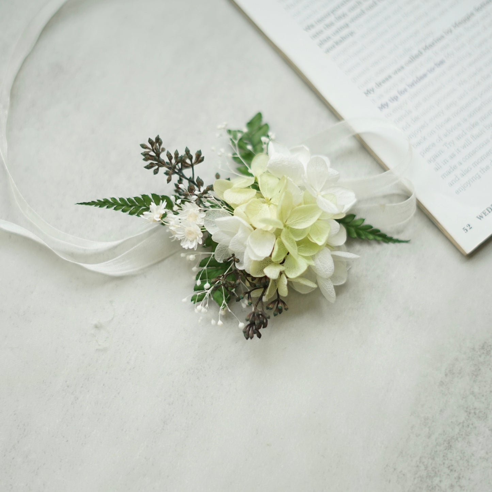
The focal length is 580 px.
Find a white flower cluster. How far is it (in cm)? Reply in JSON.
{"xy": [285, 221], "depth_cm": 24.9}
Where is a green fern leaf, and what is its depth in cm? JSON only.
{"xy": [130, 203], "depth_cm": 26.5}
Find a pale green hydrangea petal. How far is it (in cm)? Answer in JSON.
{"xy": [303, 216], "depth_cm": 24.8}
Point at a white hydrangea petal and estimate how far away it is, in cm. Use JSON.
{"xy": [286, 167], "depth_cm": 24.9}
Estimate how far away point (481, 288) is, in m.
0.283
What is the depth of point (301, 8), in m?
0.298
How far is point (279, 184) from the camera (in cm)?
25.2
